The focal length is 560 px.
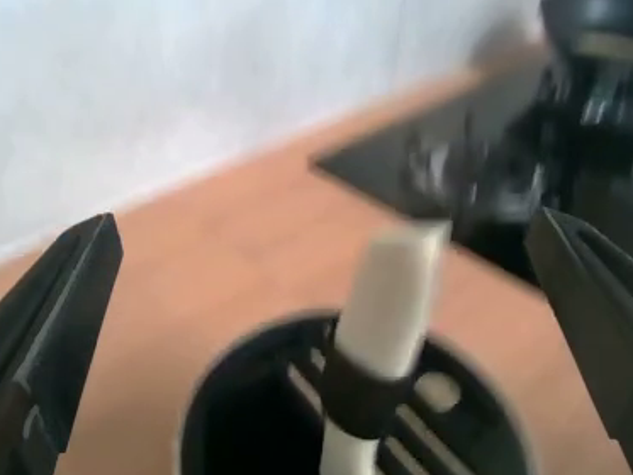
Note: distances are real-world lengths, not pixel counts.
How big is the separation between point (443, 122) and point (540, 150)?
13.4 cm

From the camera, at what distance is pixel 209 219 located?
0.657 metres

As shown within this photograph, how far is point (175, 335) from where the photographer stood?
0.516 m

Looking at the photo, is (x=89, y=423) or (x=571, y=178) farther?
(x=571, y=178)

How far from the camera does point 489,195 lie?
630 millimetres

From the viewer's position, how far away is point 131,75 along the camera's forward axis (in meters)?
0.611

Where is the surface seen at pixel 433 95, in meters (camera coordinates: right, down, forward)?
(0.182, -0.223, 0.888)

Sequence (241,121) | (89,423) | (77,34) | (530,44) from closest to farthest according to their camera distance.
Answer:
(89,423) → (77,34) → (241,121) → (530,44)

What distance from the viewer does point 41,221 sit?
621mm

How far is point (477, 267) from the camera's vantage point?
51.9 cm

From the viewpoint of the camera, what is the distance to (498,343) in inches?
18.67

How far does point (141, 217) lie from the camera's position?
64.8 centimetres

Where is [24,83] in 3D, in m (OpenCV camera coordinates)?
(-0.298, -0.157, 0.547)

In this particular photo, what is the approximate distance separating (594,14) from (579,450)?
0.742m

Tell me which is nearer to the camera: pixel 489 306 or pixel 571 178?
pixel 489 306

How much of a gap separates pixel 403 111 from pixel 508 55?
315 millimetres

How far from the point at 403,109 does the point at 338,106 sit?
10.2 centimetres

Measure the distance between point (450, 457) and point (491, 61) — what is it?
3.036 feet

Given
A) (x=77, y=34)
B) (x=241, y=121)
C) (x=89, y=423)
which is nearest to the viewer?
(x=89, y=423)

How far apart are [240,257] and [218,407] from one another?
393mm

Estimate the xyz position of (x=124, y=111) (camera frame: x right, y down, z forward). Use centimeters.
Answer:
(-22.1, -14.5, 62.4)

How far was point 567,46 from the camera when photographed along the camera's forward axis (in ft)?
2.491

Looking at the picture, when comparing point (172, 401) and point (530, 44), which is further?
point (530, 44)
